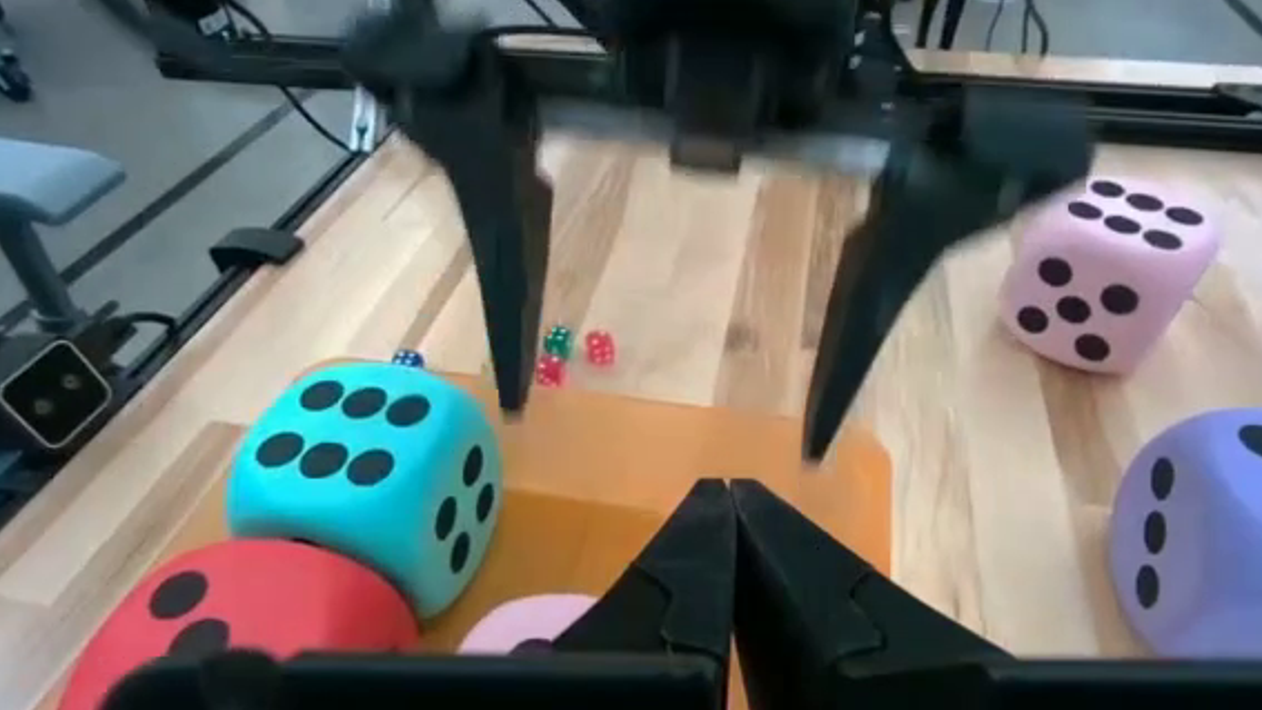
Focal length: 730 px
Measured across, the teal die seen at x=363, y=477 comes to ten centimetres.
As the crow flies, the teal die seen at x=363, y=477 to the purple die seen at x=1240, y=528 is thirty centimetres.
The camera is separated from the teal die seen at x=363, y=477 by twenty-six centimetres.
